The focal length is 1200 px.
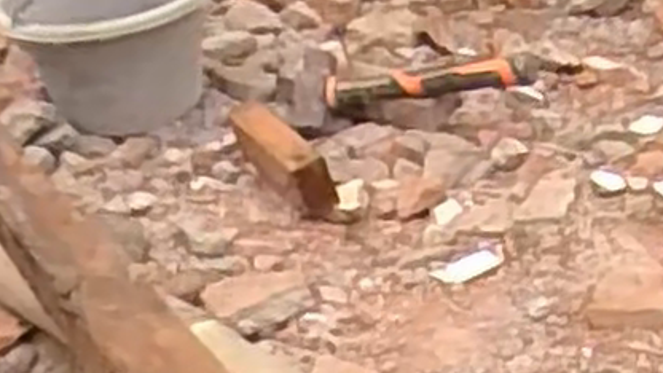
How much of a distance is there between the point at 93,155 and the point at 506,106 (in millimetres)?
455

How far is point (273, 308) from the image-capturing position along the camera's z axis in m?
1.01

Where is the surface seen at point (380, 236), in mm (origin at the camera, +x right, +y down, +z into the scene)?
(47, 48, 1140)

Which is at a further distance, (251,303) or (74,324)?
(251,303)

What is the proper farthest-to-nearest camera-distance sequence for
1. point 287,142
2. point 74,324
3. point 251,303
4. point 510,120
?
point 510,120 > point 287,142 > point 251,303 > point 74,324

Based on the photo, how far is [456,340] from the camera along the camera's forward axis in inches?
37.74

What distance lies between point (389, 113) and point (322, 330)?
1.234 ft

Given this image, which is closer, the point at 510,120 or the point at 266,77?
the point at 510,120

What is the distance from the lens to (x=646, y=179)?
114.9 centimetres

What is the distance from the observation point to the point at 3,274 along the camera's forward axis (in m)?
1.03

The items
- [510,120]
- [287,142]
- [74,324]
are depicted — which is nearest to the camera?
[74,324]

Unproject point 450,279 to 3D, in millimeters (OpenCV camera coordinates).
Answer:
(104, 82, 1048)

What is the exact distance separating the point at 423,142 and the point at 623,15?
0.45 meters

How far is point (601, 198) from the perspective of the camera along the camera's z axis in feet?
3.67

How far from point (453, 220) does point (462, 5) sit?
56.1 cm

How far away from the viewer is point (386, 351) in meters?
0.97

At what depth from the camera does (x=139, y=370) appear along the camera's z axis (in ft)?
2.38

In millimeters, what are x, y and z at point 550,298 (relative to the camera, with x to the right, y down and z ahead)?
(183, 94, 988)

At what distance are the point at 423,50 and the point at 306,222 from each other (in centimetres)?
43.2

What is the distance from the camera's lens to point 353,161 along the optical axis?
4.100ft

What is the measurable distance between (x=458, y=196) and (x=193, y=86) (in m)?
0.39

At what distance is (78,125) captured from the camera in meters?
1.37

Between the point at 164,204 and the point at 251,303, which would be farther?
the point at 164,204
